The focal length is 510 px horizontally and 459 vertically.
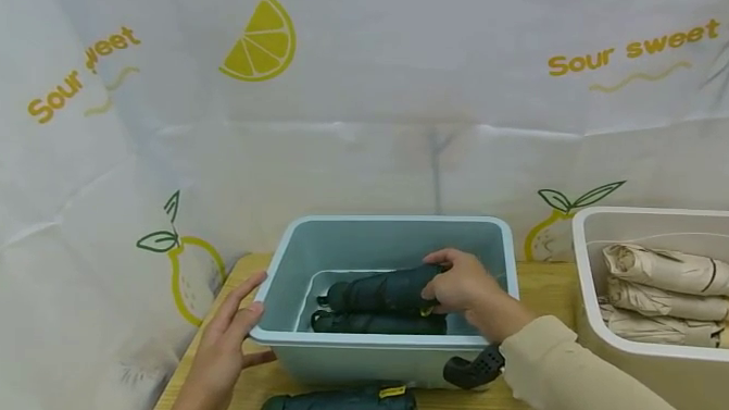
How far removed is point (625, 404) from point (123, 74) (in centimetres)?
62.3

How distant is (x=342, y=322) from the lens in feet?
2.148

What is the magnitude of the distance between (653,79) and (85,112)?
0.605m

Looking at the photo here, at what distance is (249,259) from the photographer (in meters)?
0.824

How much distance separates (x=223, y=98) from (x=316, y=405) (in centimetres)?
41.2

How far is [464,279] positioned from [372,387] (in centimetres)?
18.2

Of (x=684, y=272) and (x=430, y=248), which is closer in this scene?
(x=684, y=272)

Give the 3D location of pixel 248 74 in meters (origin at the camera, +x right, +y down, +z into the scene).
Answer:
(-0.133, -0.169, 0.613)

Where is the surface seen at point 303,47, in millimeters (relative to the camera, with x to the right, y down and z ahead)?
(-66, -194, 577)

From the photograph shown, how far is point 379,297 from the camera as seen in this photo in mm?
633

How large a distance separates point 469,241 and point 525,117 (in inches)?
7.39

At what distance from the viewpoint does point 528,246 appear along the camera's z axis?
2.416 ft

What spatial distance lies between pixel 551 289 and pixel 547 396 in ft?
1.011

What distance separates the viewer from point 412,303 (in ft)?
2.024

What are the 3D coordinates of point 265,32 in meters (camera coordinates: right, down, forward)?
(-0.106, -0.208, 0.569)

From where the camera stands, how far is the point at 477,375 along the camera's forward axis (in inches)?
17.76

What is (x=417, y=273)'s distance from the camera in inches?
24.58

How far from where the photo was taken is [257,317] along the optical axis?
55.2 cm

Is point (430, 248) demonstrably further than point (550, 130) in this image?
Yes

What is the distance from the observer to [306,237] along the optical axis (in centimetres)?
70.5
